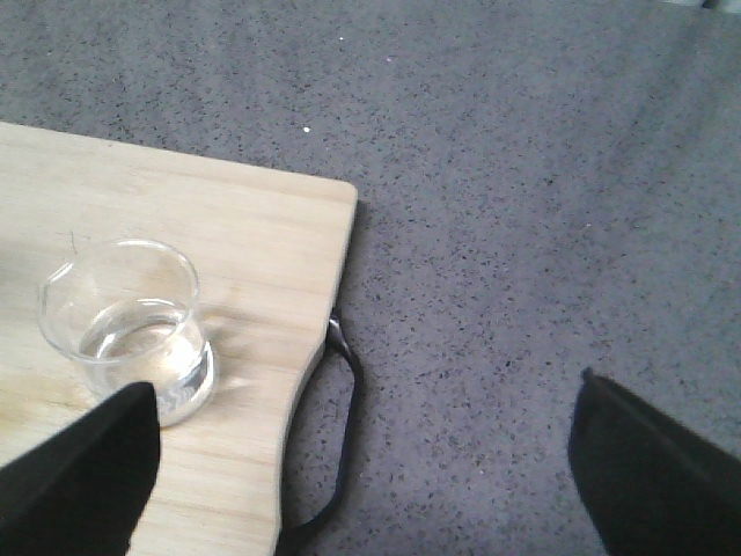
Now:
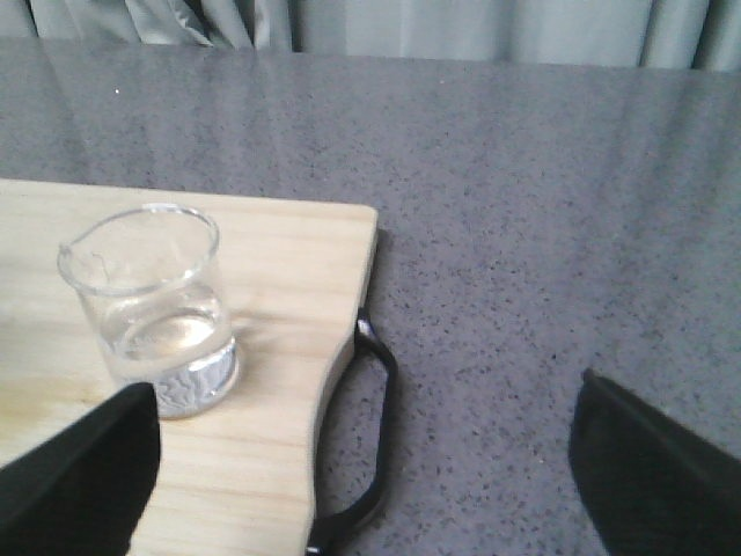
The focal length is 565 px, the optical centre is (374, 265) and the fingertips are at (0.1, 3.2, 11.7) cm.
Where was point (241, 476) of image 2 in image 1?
[215, 493]
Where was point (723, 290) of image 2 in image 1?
[674, 298]
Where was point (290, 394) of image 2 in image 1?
[262, 408]
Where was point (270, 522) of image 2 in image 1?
[240, 541]
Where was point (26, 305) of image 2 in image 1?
out of view
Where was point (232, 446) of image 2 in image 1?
[207, 461]
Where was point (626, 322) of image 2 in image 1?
[580, 329]
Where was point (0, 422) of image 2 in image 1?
out of view
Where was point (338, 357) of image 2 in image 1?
[309, 365]
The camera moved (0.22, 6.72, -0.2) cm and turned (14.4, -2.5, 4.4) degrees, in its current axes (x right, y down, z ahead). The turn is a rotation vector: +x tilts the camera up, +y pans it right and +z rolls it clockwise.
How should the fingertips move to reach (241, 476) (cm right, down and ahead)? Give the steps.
Match in image 1: (215, 493)
Lens distortion: small
With the camera's turn undone = (215, 493) rotated by (-14.4, 2.5, -4.4) degrees = (246, 690)
Disparity in y = 690 - 476 = 214 px
Pixels from centre = 690 - 265 = 425 px
Depth = (focal length · move down - pixels from centre · move ahead) / disparity = (565 · 6.72 - 425 · (-0.2)) / 214 = (3796.8 - (-85)) / 214 = 3881.8 / 214 = 18.1 cm
Right of the camera = (x - centre x) · depth / focal length = (241 - 374) · 18.1 / 565 = -4.3 cm
Down from the camera = (y - centre y) · depth / focal length = (476 - 265) · 18.1 / 565 = 6.8 cm
From the fingertips = (right, down, depth) - fingertips = (-4.3, 6.8, 18.1) - (0.1, 3.2, 11.7) = (-4.4, 3.6, 6.4) cm
If I closed now, would that point be between the fingertips? no
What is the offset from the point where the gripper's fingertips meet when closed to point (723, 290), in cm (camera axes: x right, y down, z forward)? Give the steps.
Match in image 1: (674, 298)
Lens distortion: small
With the camera's turn undone = (674, 298) rotated by (-14.4, 2.5, -4.4) degrees = (728, 422)
Disparity in y = 422 - 290 = 132 px
Pixels from centre = 422 - 265 = 157 px
Depth = (focal length · move down - pixels from centre · move ahead) / disparity = (565 · 6.72 - 157 · (-0.2)) / 132 = (3796.8 - (-31.4)) / 132 = 3828.2 / 132 = 29.0 cm
Right of the camera ≈ 17.7 cm
Down from the camera ≈ 1.2 cm
From the fingertips = (right, down, depth) - fingertips = (17.7, 1.2, 29.0) - (0.1, 3.2, 11.7) = (17.6, -2.0, 17.3) cm
If I closed now, would that point be between the fingertips? no
